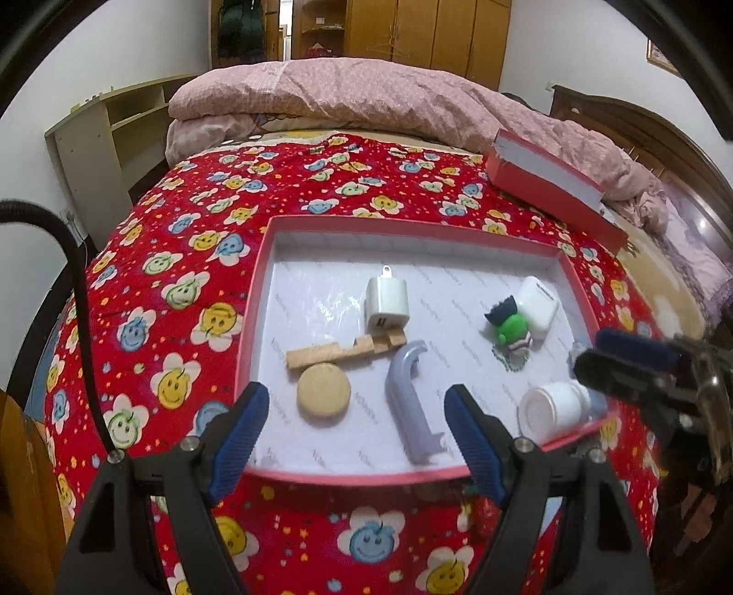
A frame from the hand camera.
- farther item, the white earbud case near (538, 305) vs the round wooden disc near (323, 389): The white earbud case.
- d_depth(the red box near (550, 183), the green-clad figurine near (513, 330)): 132 millimeters.
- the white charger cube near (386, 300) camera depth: 173 millimeters.
